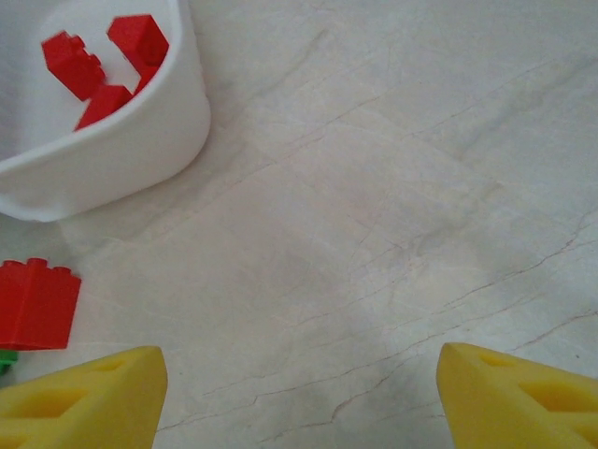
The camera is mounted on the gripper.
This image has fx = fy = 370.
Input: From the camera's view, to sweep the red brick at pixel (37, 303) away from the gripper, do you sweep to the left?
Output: yes
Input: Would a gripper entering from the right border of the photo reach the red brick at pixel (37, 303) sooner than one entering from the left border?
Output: no
